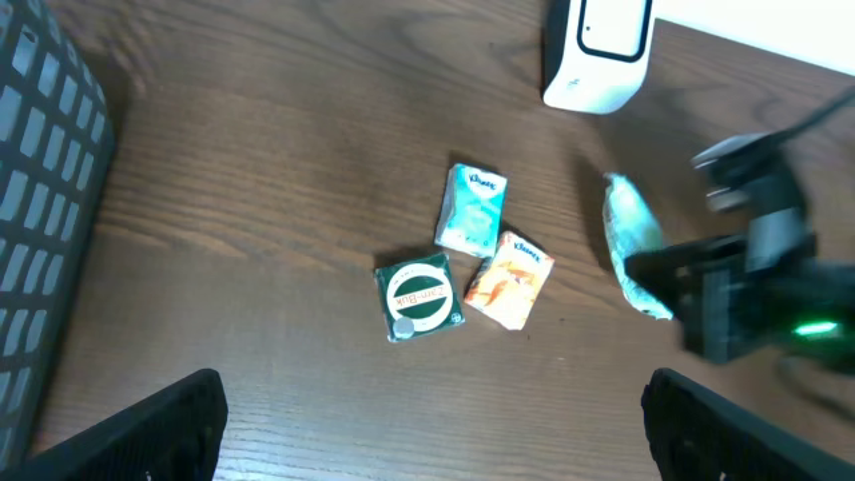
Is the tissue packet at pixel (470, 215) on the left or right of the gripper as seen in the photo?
The tissue packet at pixel (470, 215)? right.
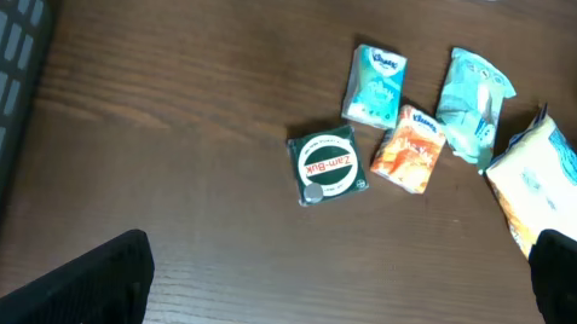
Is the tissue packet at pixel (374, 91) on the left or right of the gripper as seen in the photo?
The tissue packet at pixel (374, 91)? right.
